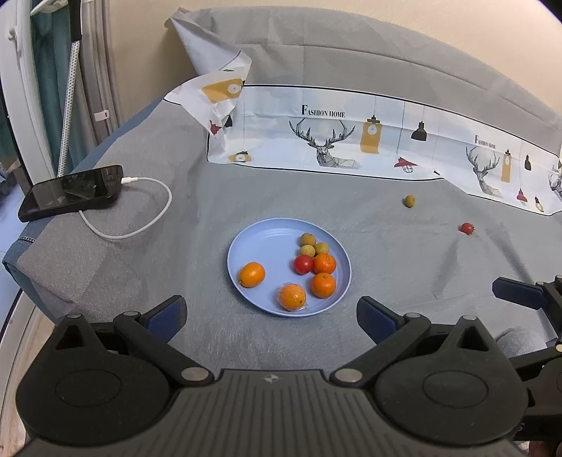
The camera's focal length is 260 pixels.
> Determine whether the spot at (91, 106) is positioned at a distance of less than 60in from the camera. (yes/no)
Yes.
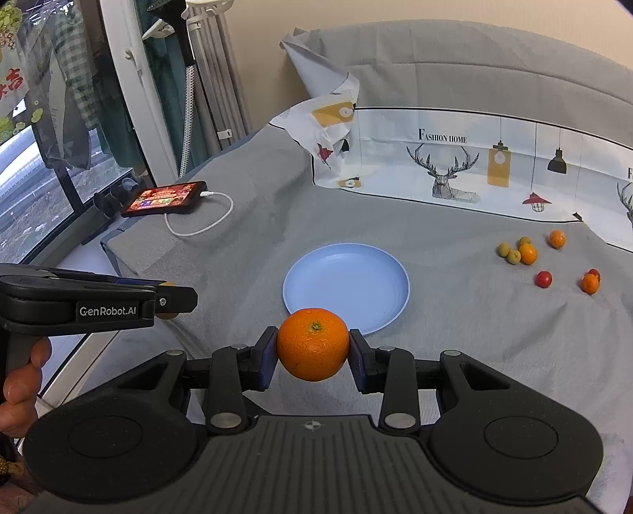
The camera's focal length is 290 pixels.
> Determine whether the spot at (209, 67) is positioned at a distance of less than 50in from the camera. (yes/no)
Yes.
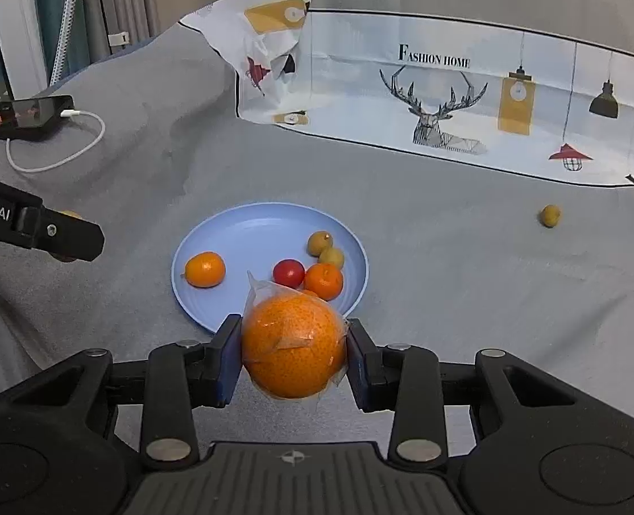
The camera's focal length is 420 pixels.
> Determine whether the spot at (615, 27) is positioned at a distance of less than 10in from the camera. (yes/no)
No.
